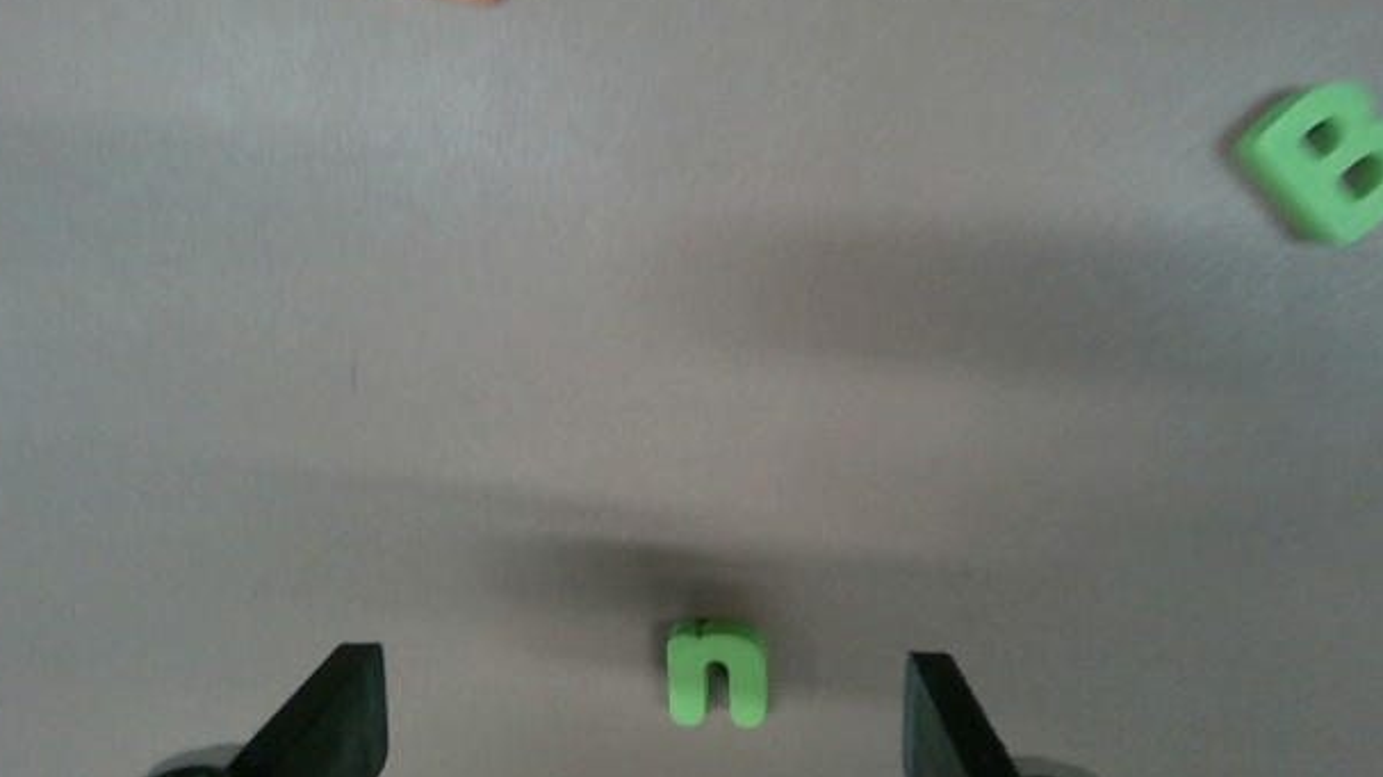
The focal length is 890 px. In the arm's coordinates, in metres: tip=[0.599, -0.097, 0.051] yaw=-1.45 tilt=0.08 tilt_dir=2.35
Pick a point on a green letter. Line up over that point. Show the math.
Green letter: pixel (698, 645)
Going straight down, the gripper lands at: (674, 578)
Error right in the image ≈ 0.006 m
Error up in the image ≈ -0.015 m
Image right, in the arm's axes = (cos(yaw), sin(yaw)) = (cos(-1.45), sin(-1.45)) = (0.121, -0.993)
Image up, in the arm's axes = (-sin(yaw), cos(yaw)) = (0.993, 0.121)
Move = error right × image right + error up × image up = 0.006 × (0.121, -0.993) + (-0.015) × (0.993, 0.121) = (-0.014, -0.008) m
New position = tip + move = (0.599, -0.097) + (-0.014, -0.008) = (0.585, -0.105) m
Distance to move = √((-0.014)² + (-0.008)²) = 0.016 m
Lined up before moving (within 0.02 m)? 0.016 < 0.02, so yes
